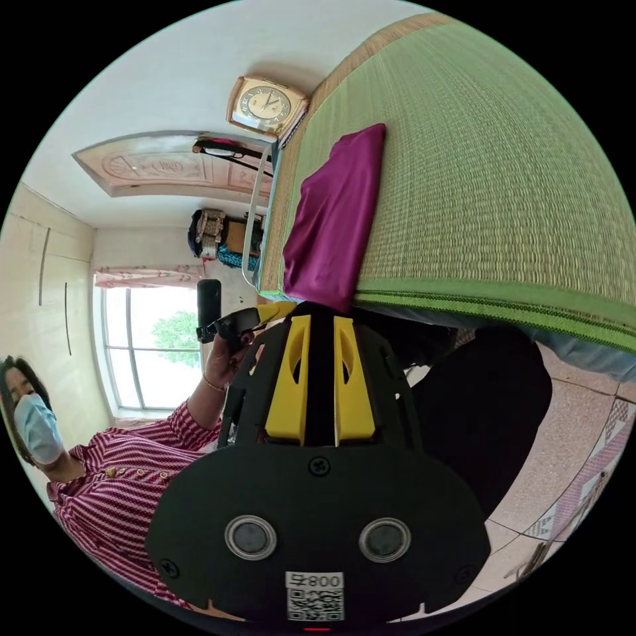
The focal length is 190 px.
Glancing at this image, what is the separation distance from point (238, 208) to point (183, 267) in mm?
1351

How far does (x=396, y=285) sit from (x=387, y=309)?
0.141ft

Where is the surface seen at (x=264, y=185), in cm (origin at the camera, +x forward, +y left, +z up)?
(154.5, 56.4, 138.3)

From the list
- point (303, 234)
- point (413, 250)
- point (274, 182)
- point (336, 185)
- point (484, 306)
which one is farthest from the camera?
point (274, 182)

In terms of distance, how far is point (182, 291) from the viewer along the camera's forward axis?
101.76 inches

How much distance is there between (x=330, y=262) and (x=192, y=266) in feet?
10.042

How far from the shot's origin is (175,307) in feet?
8.493

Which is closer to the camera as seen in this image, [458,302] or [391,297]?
[458,302]

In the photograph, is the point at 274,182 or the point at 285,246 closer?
the point at 285,246

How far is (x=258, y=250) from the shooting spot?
2269 mm

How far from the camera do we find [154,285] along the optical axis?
2.166 m

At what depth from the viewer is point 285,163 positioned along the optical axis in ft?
2.356

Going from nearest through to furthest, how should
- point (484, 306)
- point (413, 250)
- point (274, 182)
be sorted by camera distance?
point (484, 306), point (413, 250), point (274, 182)

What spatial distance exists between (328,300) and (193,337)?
346.2cm

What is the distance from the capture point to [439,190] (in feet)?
0.498

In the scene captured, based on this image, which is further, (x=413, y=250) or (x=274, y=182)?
(x=274, y=182)

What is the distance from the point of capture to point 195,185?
4.595ft

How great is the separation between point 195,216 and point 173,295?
1.490 m

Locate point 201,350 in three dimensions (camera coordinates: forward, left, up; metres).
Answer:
(2.906, 2.125, -0.496)

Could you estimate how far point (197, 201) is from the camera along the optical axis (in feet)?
5.268

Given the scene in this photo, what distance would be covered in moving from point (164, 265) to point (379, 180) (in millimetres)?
3309

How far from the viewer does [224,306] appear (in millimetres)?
2850

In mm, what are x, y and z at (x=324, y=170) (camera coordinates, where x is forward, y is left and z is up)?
(351, -10, 355)
